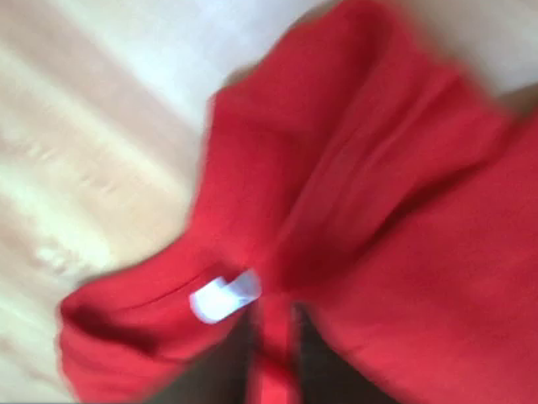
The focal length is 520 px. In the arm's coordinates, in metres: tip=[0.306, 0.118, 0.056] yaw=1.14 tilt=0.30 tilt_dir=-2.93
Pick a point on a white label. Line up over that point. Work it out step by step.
White label: at (224, 297)
Going straight down, the gripper lands at: (294, 245)
Error right in the image ≈ -0.025 m
Error up in the image ≈ -0.026 m
Image right, in the arm's axes = (cos(yaw), sin(yaw)) = (cos(1.14), sin(1.14)) = (0.418, 0.909)
Image up, in the arm's axes = (-sin(yaw), cos(yaw)) = (-0.909, 0.418)
Move = error right × image right + error up × image up = -0.025 × (0.418, 0.909) + (-0.026) × (-0.909, 0.418) = (0.013, -0.034) m
New position = tip + move = (0.306, 0.118) + (0.013, -0.034) = (0.319, 0.084) m
Length of the move = √(0.013² + (-0.034)²) = 0.036 m
Lined up before moving (within 0.02 m)? 0.036 ≥ 0.02, so no
